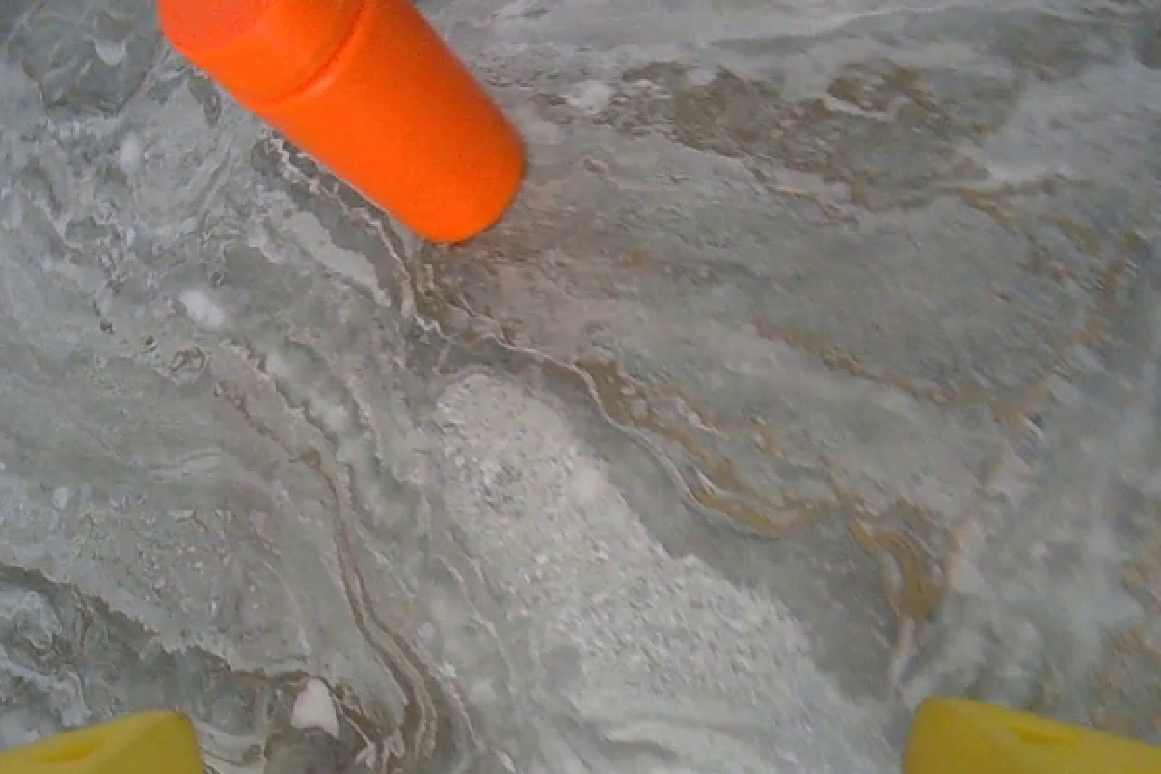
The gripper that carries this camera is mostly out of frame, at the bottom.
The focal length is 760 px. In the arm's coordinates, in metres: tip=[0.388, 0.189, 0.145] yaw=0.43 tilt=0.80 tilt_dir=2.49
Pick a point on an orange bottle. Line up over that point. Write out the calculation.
Orange bottle: at (348, 70)
Where the gripper would land: (758, 686)
Gap right in the picture ≈ -0.071 m
Gap up in the picture ≈ 0.155 m
Picture right, in the arm's axes = (cos(yaw), sin(yaw)) = (cos(0.43), sin(0.43)) = (0.909, 0.417)
Picture up, in the arm's axes = (-sin(yaw), cos(yaw)) = (-0.417, 0.909)
Move = gap right × picture right + gap up × picture up = -0.071 × (0.909, 0.417) + 0.155 × (-0.417, 0.909) = (-0.129, 0.111) m
Goal = tip + move = (0.388, 0.189) + (-0.129, 0.111) = (0.259, 0.300) m
Length of the move = √((-0.129)² + 0.111²) = 0.170 m
Lined up to begin with (within 0.02 m)? 0.170 ≥ 0.02, so no
